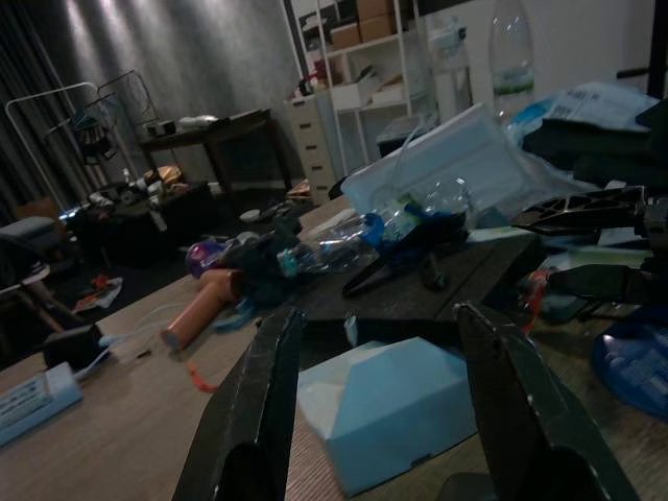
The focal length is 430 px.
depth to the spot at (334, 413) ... 24.4 centimetres
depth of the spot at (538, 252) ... 33.8 centimetres
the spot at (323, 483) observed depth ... 25.5 centimetres
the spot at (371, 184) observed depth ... 50.1 centimetres
